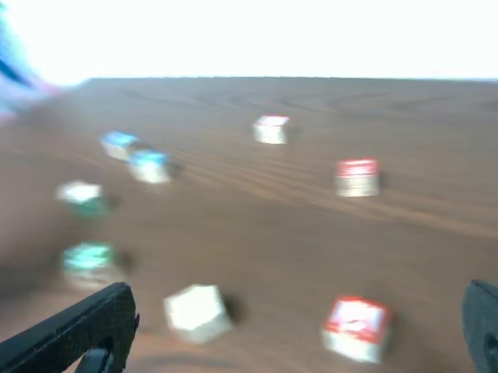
<question>Shift the hand to face the block at 196,312: how much over and up or down (inches)? Positive means right and down.</question>
<answer>-3.1, 5.3</answer>
<question>would 8 in of forward travel leave the gripper short of the block at 196,312
Reply YES or NO.</question>
<answer>NO.</answer>
